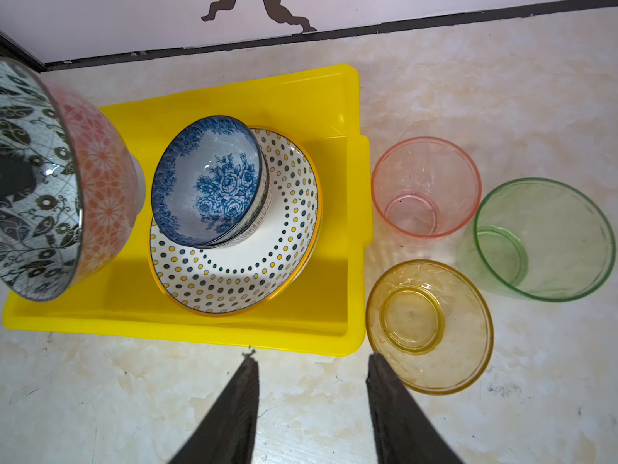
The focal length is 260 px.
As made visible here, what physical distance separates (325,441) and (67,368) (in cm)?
34.7

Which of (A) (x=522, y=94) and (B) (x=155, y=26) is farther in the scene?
(B) (x=155, y=26)

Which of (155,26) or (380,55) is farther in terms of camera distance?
(155,26)

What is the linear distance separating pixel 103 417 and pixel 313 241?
0.330m

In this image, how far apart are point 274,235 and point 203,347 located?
6.04 inches

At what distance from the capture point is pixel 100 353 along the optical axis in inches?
13.68

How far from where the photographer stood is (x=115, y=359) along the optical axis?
340 mm

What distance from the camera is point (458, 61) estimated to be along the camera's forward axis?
1.075 ft

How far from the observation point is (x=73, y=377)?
0.348m

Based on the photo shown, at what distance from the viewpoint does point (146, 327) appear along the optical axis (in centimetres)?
22.8

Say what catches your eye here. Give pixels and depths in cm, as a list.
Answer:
- yellow plastic bin [176, 329]: 22.2 cm
- dotted plate [252, 273]: 28.4 cm
- blue floral bowl [209, 181]: 28.6 cm

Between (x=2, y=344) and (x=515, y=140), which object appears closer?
(x=515, y=140)

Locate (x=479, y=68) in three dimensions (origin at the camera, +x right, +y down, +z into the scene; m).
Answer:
(0.215, -0.194, 0.319)

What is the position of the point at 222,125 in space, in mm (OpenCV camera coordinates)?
(-83, -97, 248)

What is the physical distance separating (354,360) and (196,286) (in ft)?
0.602

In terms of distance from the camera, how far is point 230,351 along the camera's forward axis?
307mm

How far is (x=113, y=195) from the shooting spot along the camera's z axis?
0.136 metres

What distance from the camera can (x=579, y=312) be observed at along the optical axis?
23.9 centimetres
